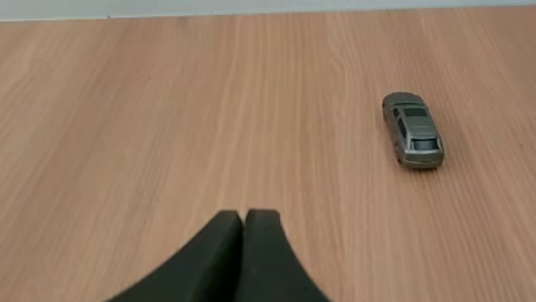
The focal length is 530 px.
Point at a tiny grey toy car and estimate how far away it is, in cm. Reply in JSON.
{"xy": [417, 141], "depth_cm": 30.5}
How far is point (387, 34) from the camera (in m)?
0.448
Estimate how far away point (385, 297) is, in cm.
24.5
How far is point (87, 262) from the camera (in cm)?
26.6
